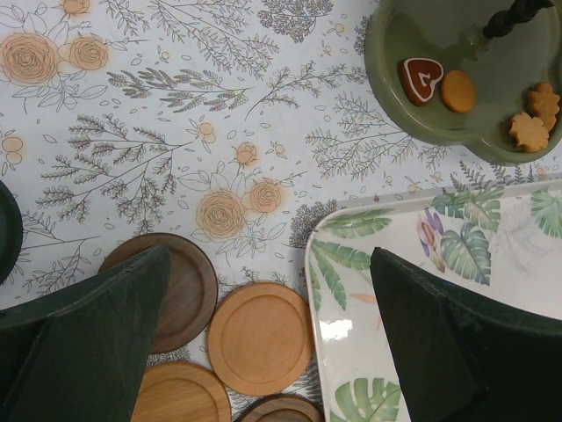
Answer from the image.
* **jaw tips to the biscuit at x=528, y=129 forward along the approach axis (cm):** 21.5
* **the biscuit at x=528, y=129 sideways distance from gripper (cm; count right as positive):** 26.6
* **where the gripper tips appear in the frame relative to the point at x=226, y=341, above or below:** above
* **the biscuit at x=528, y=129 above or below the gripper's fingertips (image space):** above
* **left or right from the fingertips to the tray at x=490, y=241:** right
